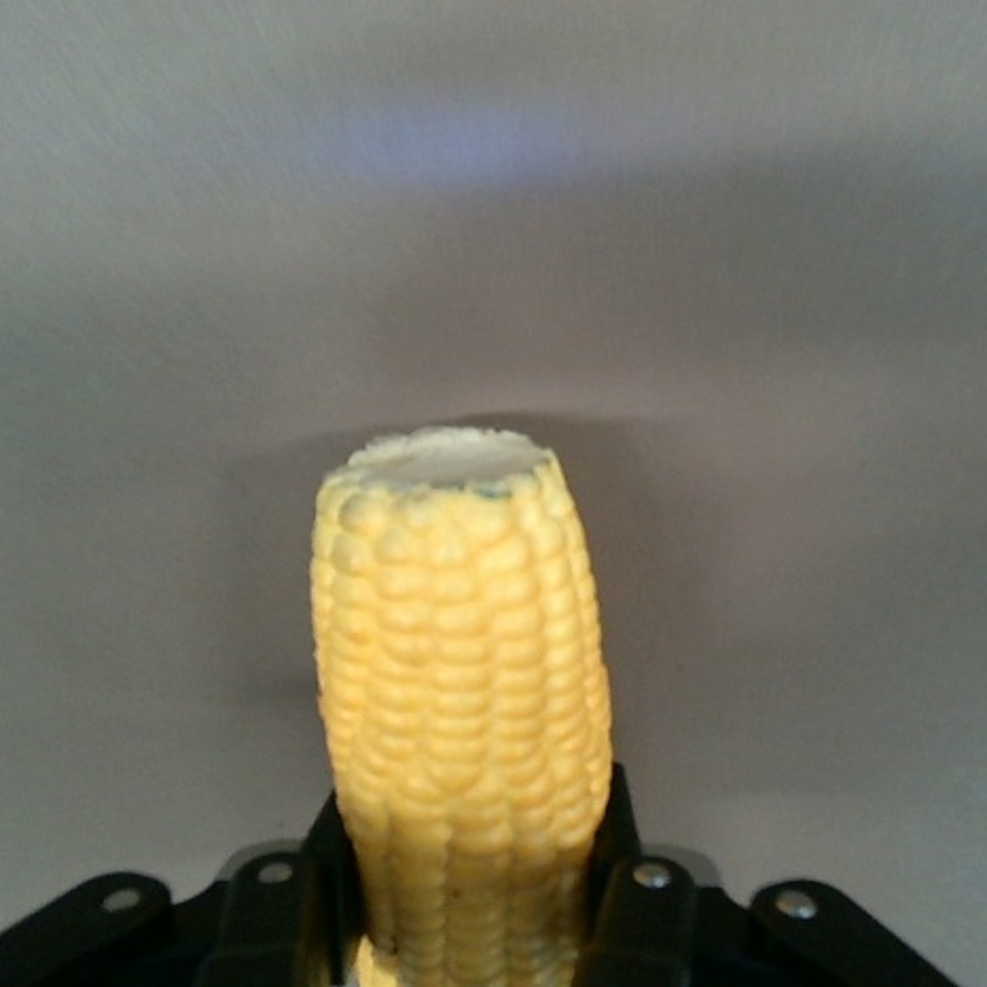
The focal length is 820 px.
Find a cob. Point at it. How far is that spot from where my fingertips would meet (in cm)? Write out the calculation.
Where the fingertips would meet: pixel (489, 810), depth ≈ 16.4 cm
Cob: pixel (456, 613), depth ≈ 11.2 cm
Forward = object depth − fingertip depth = 11.2 − 16.4 = -5.2 cm
Right of the fingertips ≈ -0.1 cm
Down from the fingertips ≈ -4.6 cm
Straight-line distance = √(forward² + right² + down²) = √((-5.2)² + (-0.1)² + (-4.6)²) = 6.9 cm
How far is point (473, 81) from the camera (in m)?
0.120
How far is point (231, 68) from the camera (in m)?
0.119
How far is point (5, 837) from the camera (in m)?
0.174
